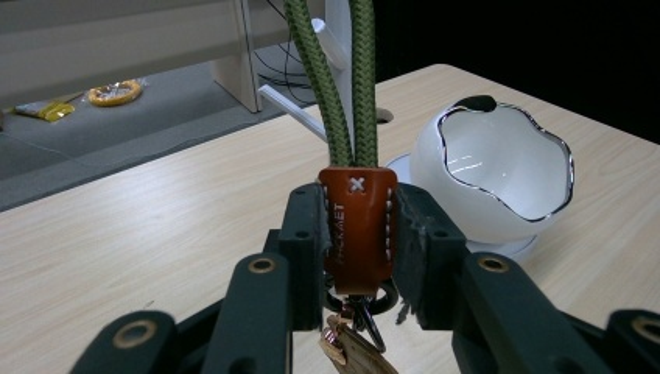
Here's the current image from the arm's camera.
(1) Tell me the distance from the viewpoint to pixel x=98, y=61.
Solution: 126.0 cm
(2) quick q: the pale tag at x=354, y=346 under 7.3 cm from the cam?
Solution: no
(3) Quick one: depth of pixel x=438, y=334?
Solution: 26.2 cm
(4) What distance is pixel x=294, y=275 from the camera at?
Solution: 7.6 cm
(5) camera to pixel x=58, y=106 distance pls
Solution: 181.0 cm
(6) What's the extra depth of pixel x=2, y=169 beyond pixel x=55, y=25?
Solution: 29.9 cm
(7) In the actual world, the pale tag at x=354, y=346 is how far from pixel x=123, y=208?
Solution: 35.8 cm
